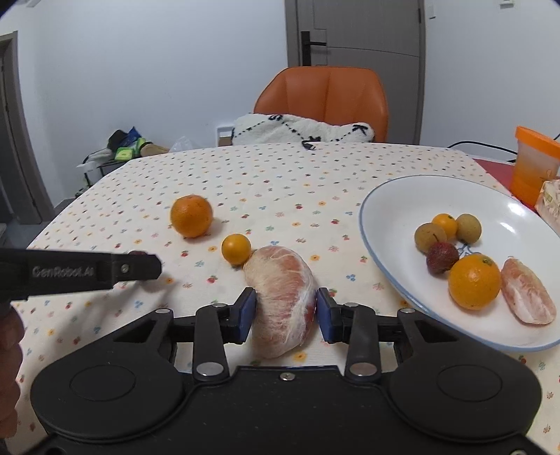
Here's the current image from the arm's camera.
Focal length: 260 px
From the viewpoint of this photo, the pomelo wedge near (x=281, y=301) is 0.13m away.
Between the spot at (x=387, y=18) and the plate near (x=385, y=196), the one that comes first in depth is the plate near (x=385, y=196).
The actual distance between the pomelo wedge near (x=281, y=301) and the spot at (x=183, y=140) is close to 1.61m.
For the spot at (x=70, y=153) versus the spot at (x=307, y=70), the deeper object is the spot at (x=70, y=153).
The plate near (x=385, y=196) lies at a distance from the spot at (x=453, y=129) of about 1.30m.
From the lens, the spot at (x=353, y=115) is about 0.79m away.
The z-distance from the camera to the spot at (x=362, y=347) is 0.07m.
